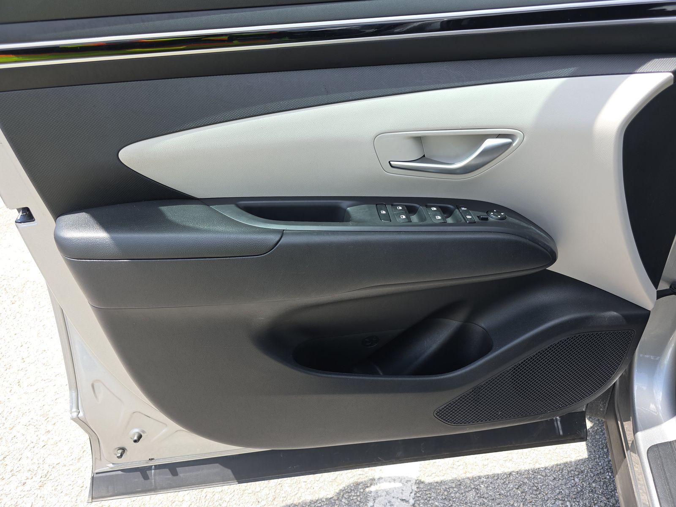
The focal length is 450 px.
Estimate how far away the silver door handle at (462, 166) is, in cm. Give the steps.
Opposite edges: (391, 166), (512, 139)
Actual size: about 16.1 cm
Size in the image = sqrt((512 - 391)^2 + (166 - 139)^2) = 124 px
Distance = focal length * actual size / size in the image = 450 * 16.1 / 124 = 58.4 cm
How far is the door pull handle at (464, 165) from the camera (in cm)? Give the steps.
Opposite edges: (391, 166), (513, 139)
Actual size: about 16.1 cm
Size in the image = sqrt((513 - 391)^2 + (166 - 139)^2) = 125 px
Distance = focal length * actual size / size in the image = 450 * 16.1 / 125 = 58.0 cm
